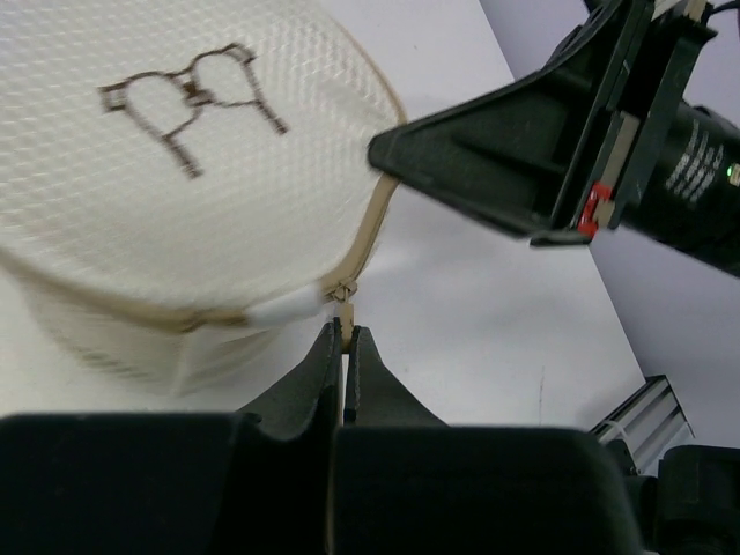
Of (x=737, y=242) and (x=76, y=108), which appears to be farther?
(x=737, y=242)

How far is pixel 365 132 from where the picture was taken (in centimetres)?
18.2

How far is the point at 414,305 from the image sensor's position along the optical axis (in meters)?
0.406

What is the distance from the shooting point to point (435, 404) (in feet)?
1.251

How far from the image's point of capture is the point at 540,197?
7.32 inches

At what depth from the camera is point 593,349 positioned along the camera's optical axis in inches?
22.09

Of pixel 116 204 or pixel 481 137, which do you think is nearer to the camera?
pixel 116 204

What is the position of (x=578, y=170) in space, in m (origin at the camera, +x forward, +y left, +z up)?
(0.175, -0.082, 0.043)

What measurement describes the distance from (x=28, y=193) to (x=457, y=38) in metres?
0.623

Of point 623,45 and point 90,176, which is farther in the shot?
point 623,45

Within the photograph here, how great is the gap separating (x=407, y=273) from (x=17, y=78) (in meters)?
0.315

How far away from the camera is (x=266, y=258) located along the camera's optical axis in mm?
148

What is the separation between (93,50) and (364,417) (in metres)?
0.156

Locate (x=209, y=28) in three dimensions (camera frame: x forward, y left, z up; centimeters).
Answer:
(16.6, 5.9, 9.4)

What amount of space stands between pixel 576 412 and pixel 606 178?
40.1 cm

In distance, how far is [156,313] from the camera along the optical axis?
0.133 metres

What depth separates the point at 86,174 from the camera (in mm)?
138

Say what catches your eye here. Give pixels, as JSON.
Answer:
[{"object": "bag", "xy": [197, 174]}]
